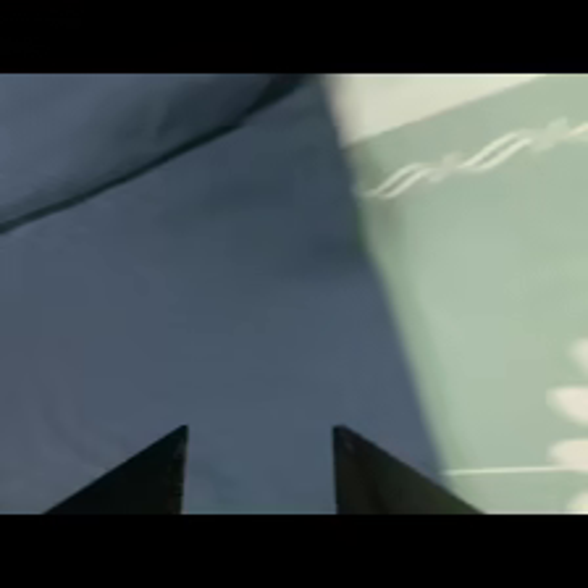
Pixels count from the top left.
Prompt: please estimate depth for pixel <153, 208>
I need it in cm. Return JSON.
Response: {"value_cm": 28.8}

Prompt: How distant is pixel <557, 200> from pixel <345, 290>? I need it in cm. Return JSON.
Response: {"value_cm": 8.4}

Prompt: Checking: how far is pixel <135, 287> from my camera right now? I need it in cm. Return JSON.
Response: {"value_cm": 30.7}

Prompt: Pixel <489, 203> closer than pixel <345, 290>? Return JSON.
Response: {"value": true}

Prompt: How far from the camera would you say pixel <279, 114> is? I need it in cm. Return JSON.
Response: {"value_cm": 24.5}

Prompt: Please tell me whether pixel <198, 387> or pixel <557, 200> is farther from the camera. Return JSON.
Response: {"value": "pixel <198, 387>"}

